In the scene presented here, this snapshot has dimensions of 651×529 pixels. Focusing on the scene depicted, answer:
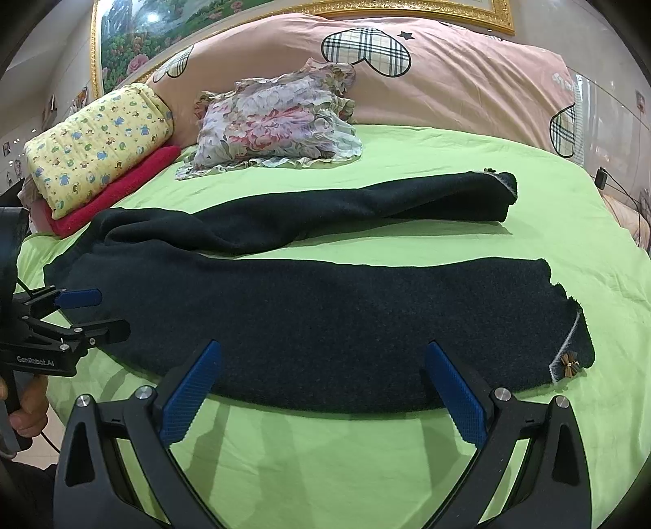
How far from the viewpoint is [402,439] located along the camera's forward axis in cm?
9.6

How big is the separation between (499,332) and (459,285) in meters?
0.047

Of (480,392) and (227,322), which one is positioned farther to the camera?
(227,322)

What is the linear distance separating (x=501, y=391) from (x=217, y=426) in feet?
0.458

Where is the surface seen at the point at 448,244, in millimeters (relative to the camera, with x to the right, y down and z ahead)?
(121, -23, 221)

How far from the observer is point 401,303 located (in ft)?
0.520

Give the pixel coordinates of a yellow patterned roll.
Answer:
[97,142]

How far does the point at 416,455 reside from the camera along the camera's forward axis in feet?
0.287

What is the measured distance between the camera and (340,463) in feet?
0.299

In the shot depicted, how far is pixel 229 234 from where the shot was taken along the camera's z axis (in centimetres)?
25.9

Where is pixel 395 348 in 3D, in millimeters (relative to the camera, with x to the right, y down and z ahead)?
(41, 46, 135)

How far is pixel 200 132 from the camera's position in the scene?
533 mm

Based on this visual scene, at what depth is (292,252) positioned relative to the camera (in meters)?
0.246

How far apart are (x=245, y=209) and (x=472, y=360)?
0.257 metres

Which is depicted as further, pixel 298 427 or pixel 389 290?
pixel 389 290

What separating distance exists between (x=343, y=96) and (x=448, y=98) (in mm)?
252

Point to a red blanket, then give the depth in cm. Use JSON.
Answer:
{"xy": [121, 183], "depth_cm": 51.9}

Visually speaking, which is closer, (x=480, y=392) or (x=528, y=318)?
(x=480, y=392)

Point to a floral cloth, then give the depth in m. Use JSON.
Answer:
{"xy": [276, 121], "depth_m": 0.464}

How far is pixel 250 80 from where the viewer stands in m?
0.468
